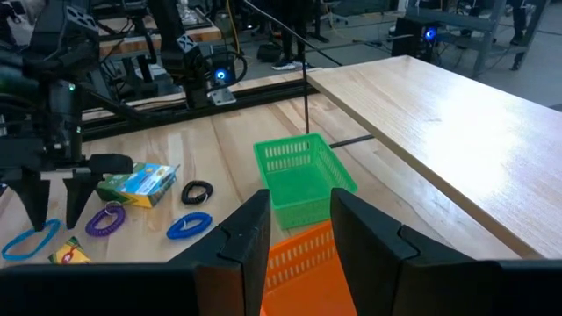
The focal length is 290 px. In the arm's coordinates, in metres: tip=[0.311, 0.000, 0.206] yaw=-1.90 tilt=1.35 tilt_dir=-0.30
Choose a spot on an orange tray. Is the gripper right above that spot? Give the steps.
Orange tray: at (307, 290)
Spot straight below the gripper: (315, 310)
Error right in the picture ≈ -0.004 m
Error up in the picture ≈ 0.097 m
Picture right, in the arm's axes = (cos(yaw), sin(yaw)) = (cos(-1.90), sin(-1.90)) = (-0.323, -0.946)
Picture up, in the arm's axes = (-sin(yaw), cos(yaw)) = (0.946, -0.323)
Move = error right × picture right + error up × picture up = -0.004 × (-0.323, -0.946) + 0.097 × (0.946, -0.323) = (0.093, -0.028) m
Target = tip + move = (0.311, 0.000) + (0.093, -0.028) = (0.404, -0.028) m
Distance to move = √(0.093² + (-0.028)²) = 0.097 m
Lined up (within 0.02 m)? 0.097 ≥ 0.02, so no
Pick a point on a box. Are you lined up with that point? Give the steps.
Box: at (137, 189)
Spot straight below the gripper: (315, 310)
Error right in the picture ≈ -0.245 m
Error up in the picture ≈ 0.251 m
Picture right, in the arm's axes = (cos(yaw), sin(yaw)) = (cos(-1.90), sin(-1.90)) = (-0.323, -0.946)
Picture up, in the arm's axes = (-sin(yaw), cos(yaw)) = (0.946, -0.323)
Move = error right × picture right + error up × picture up = -0.245 × (-0.323, -0.946) + 0.251 × (0.946, -0.323) = (0.317, 0.151) m
Target = tip + move = (0.311, 0.000) + (0.317, 0.151) = (0.628, 0.151) m
Distance to move = √(0.317² + 0.151²) = 0.351 m
Lined up (within 0.02 m)? 0.351 ≥ 0.02, so no
